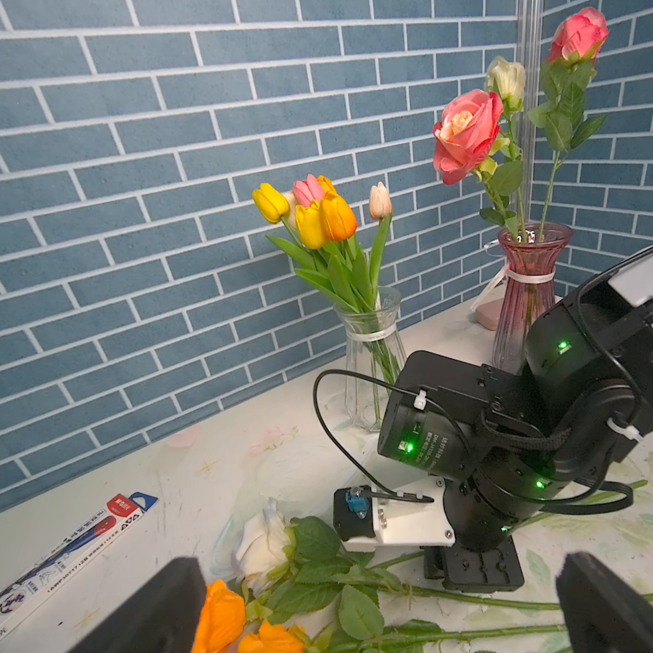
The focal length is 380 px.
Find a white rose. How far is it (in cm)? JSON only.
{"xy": [258, 554], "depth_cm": 34.5}
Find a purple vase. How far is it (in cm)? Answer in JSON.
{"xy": [533, 258], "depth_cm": 51.7}
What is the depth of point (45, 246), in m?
0.470
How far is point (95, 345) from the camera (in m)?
0.540
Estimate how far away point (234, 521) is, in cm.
45.5
